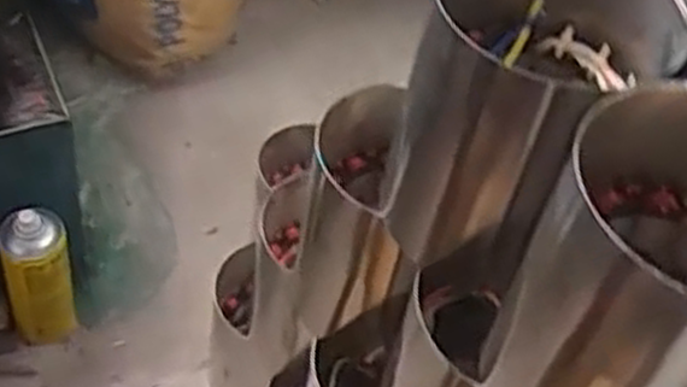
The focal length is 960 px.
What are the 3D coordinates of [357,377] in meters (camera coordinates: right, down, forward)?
(0.009, 0.141, 0.753)

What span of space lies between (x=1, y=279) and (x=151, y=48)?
39.7 centimetres

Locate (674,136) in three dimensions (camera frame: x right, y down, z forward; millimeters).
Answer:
(152, -27, 459)

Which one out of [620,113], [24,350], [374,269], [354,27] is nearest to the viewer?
[620,113]

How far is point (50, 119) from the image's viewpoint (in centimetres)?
87.6

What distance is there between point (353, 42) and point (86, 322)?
58.9 centimetres

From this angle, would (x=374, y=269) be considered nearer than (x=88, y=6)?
Yes

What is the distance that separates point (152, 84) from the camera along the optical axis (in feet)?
4.077

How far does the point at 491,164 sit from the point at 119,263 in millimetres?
628

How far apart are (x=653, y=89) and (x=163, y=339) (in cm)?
70.4

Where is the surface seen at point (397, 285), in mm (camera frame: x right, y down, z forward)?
(35, 61, 652)

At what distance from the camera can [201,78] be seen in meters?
1.284

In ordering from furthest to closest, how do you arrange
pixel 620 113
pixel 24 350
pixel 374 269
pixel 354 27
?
1. pixel 354 27
2. pixel 24 350
3. pixel 374 269
4. pixel 620 113

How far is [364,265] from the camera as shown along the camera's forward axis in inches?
25.51

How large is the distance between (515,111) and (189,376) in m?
0.596

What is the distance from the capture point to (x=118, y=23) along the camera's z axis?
1.198 m

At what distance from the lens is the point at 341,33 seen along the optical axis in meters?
1.407

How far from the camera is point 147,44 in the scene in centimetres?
121.0

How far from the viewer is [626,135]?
452 millimetres

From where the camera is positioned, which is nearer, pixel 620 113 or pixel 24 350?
pixel 620 113

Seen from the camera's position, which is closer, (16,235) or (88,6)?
(16,235)

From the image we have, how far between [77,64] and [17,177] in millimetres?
390

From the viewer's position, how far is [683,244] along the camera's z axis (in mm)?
479
